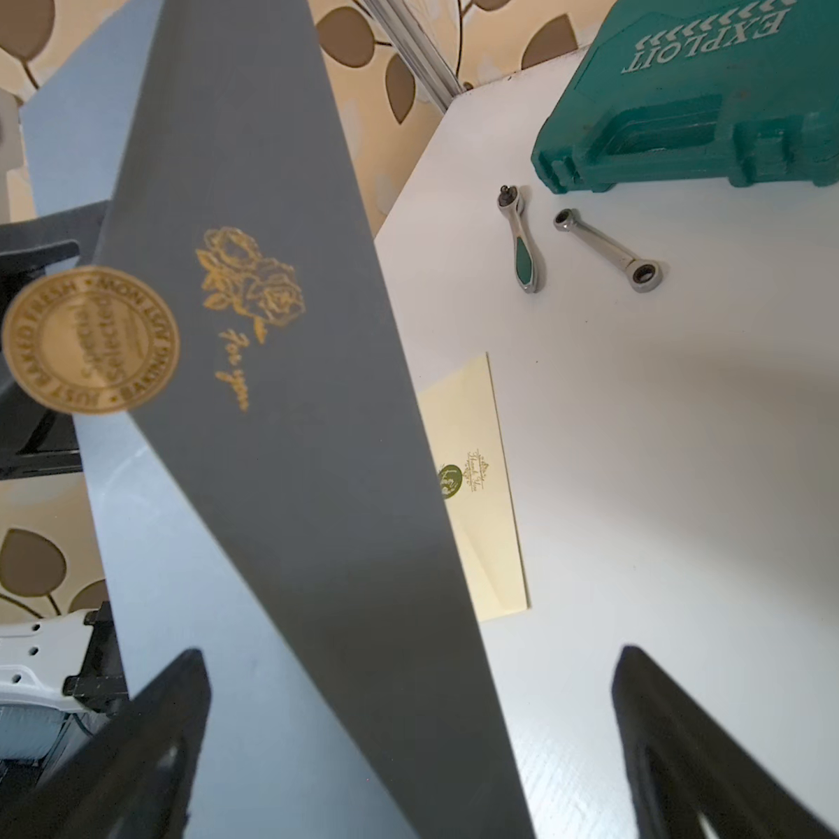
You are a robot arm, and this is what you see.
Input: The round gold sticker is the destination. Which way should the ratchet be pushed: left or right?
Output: Left
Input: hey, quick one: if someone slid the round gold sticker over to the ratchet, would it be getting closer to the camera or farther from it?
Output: Farther
